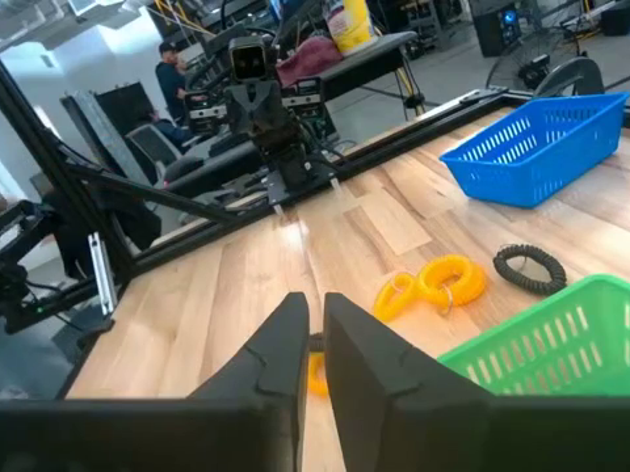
[request] To get the tool pointing straight at the green basket at pixel (604, 341), which way do I go and by how much in centimetres?
[reply] 17.9 centimeters right and 8.4 centimeters down
[request] how far is the blue bin at pixel (487, 165) away from the gripper tips
Report lengths in centimetres.
[reply] 38.9 centimeters
[request] Find the left/right offset of the black spring keychain at pixel (540, 287) relative to the tips of the gripper. Report lengths in centimetres.
[reply] 19.0 centimeters right
[request] How much distance separates the camera from the green basket at pixel (604, 341) in centimetres?
[reply] 24.2 centimeters
[request] In gripper-forward terms, how far away is the black spring keychain at pixel (540, 287) from the tips in centimetres?
[reply] 19.0 centimeters
